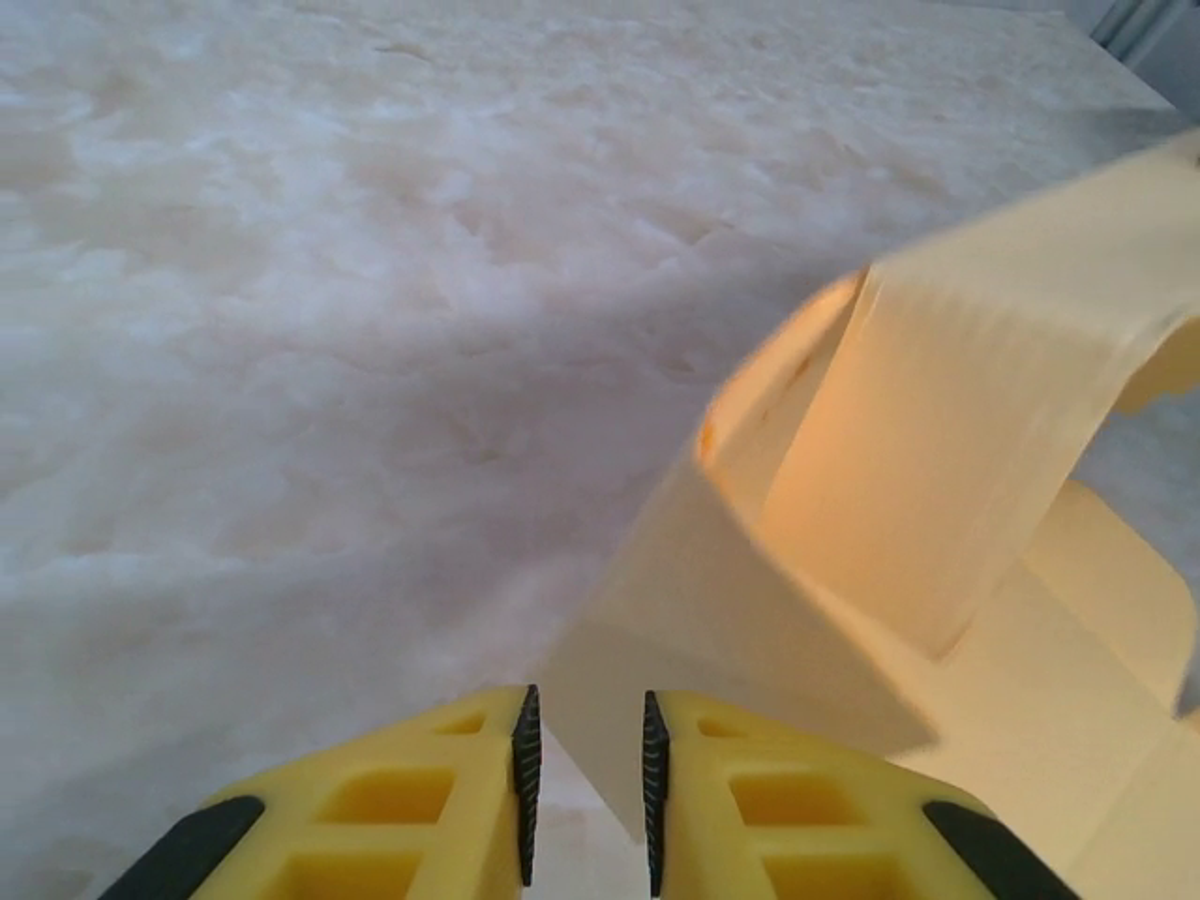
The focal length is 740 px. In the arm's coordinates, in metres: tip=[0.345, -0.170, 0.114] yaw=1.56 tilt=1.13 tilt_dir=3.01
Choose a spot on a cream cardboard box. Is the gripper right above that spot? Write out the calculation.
Cream cardboard box: pixel (869, 561)
Spot straight below the gripper: (483, 859)
Error right in the picture ≈ 0.040 m
Error up in the picture ≈ 0.024 m
Picture right, in the arm's axes = (cos(yaw), sin(yaw)) = (cos(1.56), sin(1.56)) = (0.011, 1.000)
Picture up, in the arm's axes = (-sin(yaw), cos(yaw)) = (-1.000, 0.011)
Move = error right × picture right + error up × picture up = 0.040 × (0.011, 1.000) + 0.024 × (-1.000, 0.011) = (-0.024, 0.040) m
Goal = tip + move = (0.345, -0.170) + (-0.024, 0.040) = (0.321, -0.130) m
Distance to move = √((-0.024)² + 0.040²) = 0.047 m
Lined up (within 0.02 m)? 0.047 ≥ 0.02, so no
